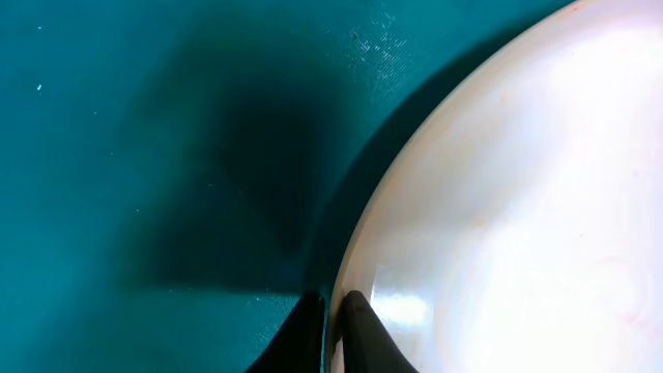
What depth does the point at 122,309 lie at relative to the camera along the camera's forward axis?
0.10 metres

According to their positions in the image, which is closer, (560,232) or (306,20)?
(306,20)

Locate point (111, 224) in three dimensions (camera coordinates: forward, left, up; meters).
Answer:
(0.093, 0.062, -0.010)

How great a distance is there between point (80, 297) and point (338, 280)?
76mm

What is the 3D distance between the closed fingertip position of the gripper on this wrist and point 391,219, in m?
0.03

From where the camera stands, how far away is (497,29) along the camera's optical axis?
0.09m

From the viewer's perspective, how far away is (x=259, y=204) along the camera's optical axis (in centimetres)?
9.5

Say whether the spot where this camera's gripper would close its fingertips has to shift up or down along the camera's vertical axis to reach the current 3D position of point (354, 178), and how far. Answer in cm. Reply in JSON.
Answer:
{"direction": "up", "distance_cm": 3.6}

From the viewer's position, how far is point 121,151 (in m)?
0.09

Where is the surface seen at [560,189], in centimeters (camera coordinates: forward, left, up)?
(10.3, -7.0, 0.0)

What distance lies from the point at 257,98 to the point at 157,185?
3.6 centimetres

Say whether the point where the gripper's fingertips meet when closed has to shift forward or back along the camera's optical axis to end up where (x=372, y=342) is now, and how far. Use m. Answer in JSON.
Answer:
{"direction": "back", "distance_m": 0.031}

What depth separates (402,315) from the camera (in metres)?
0.11

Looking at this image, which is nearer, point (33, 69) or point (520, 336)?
point (33, 69)

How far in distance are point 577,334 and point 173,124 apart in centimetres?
14.8

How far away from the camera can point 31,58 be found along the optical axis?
3.19 inches

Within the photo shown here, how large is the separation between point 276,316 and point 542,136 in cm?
9.7

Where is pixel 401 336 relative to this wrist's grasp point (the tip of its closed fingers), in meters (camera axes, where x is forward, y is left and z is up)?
(0.012, -0.023, -0.014)

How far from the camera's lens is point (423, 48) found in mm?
89

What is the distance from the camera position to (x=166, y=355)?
0.347 feet

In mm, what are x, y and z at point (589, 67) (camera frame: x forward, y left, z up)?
(94, -73, 34)

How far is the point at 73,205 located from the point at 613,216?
163 millimetres

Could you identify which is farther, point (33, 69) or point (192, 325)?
point (192, 325)

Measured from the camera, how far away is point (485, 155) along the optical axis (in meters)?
0.10
